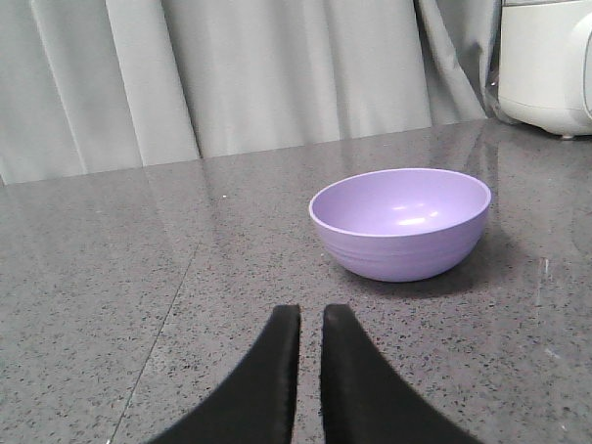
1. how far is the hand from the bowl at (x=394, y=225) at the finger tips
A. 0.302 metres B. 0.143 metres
A
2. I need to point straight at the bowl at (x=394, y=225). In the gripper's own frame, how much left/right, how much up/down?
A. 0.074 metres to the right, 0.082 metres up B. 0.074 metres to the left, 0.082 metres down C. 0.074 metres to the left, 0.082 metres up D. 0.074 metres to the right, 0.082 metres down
D
